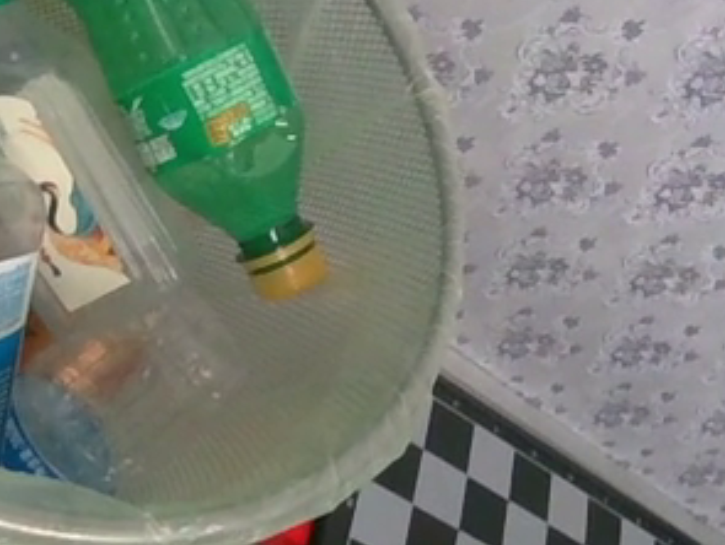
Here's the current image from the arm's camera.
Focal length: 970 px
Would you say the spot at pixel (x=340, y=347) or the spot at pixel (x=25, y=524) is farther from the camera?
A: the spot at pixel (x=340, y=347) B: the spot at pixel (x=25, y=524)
A: the spot at pixel (x=340, y=347)
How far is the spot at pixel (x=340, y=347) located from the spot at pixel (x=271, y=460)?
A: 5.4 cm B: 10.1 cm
A: 5.4 cm
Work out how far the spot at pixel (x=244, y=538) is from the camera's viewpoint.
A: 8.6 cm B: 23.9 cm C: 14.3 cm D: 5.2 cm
B: 23.9 cm
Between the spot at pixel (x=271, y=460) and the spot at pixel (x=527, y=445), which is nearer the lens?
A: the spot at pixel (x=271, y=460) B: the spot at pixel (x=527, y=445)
A: the spot at pixel (x=271, y=460)
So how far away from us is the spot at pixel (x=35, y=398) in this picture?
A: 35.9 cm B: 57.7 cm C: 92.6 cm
A: 35.9 cm
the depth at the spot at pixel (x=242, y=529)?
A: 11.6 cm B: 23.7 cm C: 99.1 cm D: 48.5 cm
B: 23.7 cm
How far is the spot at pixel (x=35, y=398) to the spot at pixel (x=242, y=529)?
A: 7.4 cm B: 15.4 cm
B: 15.4 cm
